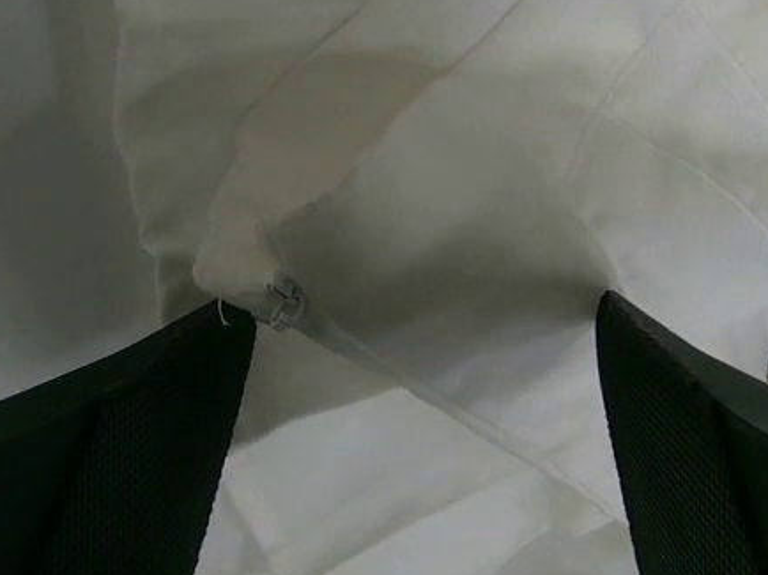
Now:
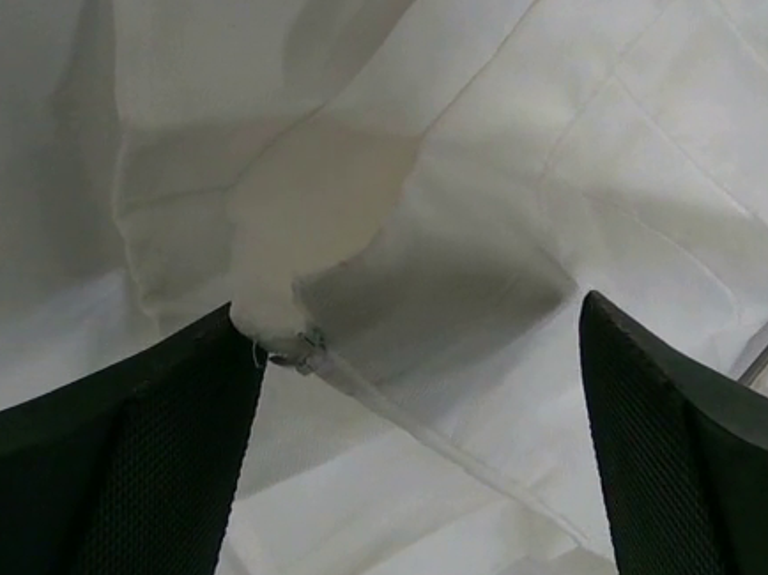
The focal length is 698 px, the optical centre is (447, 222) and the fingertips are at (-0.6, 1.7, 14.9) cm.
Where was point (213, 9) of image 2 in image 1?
out of view
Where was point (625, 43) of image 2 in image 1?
out of view
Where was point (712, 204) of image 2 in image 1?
out of view
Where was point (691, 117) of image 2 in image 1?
out of view
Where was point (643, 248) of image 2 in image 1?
[698, 208]
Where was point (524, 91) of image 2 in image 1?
[585, 11]
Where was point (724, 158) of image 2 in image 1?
out of view
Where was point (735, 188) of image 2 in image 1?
out of view
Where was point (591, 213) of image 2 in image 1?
[649, 161]
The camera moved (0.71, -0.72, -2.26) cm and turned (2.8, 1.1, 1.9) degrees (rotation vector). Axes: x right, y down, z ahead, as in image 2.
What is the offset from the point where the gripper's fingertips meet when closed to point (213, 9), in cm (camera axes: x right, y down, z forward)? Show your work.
Same point in image 1: out of view, so can't triangulate
Depth by eye ~ 13.8 cm
Right of the camera = (x - centre x) * depth / focal length = (213 - 447) * 13.8 / 698 = -4.6 cm
Down from the camera = (y - centre y) * depth / focal length = (9 - 222) * 13.8 / 698 = -4.2 cm
From the fingertips = (right, down, depth) - fingertips = (-4.6, -4.2, 13.8) - (-0.6, 1.7, 14.9) = (-4.0, -5.9, -1.1) cm
Between the fingers? no
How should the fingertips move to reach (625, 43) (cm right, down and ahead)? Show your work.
Same point in image 1: out of view, so can't triangulate
Depth by eye ~ 19.2 cm
Right of the camera = (x - centre x) * depth / focal length = (625 - 447) * 19.2 / 698 = 4.9 cm
Down from the camera = (y - centre y) * depth / focal length = (43 - 222) * 19.2 / 698 = -4.9 cm
From the fingertips = (right, down, depth) - fingertips = (4.9, -4.9, 19.2) - (-0.6, 1.7, 14.9) = (5.5, -6.6, 4.3) cm
Between the fingers? no
